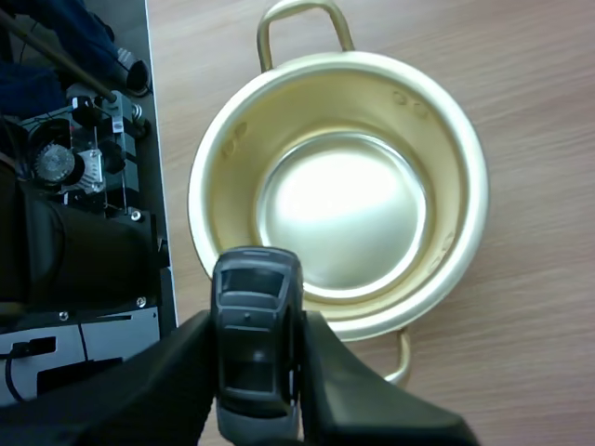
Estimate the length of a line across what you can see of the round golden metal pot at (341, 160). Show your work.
Actual span ≈ 17.7 cm
Edge pixels: (221, 110), (472, 256)
Apparent span = sqrt((472 - 221)^2 + (256 - 110)^2) = 290 px
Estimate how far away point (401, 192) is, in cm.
25.5
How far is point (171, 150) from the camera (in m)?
0.32
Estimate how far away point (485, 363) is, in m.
0.24
